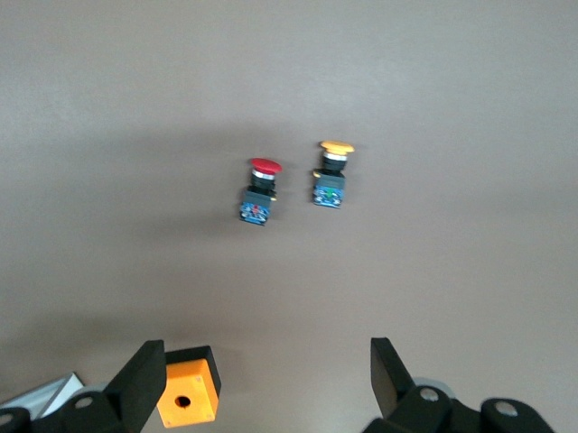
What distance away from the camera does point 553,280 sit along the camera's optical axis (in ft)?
1.641

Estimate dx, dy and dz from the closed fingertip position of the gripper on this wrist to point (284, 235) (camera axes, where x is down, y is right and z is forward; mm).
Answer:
(-36, 2, 305)

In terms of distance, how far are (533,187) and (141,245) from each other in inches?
20.74

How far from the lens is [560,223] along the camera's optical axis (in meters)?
0.474

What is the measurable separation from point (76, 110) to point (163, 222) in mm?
167

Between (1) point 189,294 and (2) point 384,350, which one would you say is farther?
(1) point 189,294

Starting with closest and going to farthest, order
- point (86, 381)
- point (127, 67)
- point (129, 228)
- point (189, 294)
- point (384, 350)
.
point (384, 350) < point (127, 67) < point (129, 228) < point (189, 294) < point (86, 381)

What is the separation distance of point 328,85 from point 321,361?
394 mm

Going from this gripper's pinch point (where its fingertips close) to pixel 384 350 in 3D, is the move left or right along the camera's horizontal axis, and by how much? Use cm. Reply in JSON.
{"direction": "right", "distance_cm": 4.7}

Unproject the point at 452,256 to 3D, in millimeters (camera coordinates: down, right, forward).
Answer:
(54, 225, 485)

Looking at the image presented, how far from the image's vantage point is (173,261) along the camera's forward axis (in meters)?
0.475

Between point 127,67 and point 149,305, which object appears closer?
point 127,67

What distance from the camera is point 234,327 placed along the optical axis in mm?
508

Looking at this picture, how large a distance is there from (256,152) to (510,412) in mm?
381

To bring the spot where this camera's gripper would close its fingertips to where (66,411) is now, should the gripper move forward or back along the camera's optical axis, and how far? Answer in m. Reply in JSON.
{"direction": "back", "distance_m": 0.064}

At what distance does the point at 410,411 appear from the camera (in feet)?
0.319

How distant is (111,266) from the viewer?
1.554 feet

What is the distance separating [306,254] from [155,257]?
0.204m

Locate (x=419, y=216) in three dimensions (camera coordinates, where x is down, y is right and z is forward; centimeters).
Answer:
(-0.1, 17.1, 46.6)

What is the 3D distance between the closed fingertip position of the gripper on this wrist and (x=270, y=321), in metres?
0.355

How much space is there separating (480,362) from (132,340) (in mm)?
531

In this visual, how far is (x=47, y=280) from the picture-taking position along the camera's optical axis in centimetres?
47.7

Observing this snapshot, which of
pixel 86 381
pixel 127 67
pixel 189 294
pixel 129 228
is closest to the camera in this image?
pixel 127 67

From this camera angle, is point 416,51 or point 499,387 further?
point 499,387

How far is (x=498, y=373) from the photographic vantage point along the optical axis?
547mm

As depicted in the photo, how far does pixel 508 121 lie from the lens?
0.432 meters

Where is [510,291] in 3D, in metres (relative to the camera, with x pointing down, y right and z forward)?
(0.108, 0.319, 0.504)
